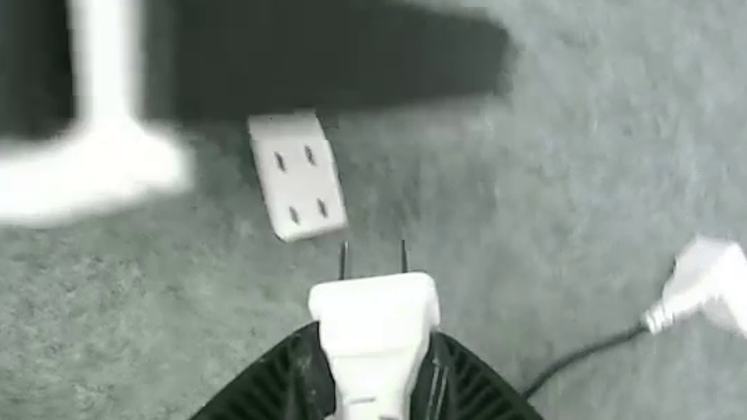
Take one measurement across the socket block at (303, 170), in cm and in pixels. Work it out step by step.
Physical size ≈ 3.0 cm
Edge pixels: (261, 182), (334, 163)
Size in pixels = √((334 − 261)² + (182 − 163)²) = 75 px
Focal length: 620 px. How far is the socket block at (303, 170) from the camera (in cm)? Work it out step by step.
Depth = focal length × physical size / size in pixels = 620 × 3.0 / 75 = 24.8 cm
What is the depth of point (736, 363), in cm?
35.4
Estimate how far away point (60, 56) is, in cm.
7.2
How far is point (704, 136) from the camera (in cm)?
32.5
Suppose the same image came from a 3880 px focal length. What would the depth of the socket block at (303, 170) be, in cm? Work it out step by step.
Depth = focal length × physical size / size in pixels = 3880 × 3.0 / 75 = 155.2 cm
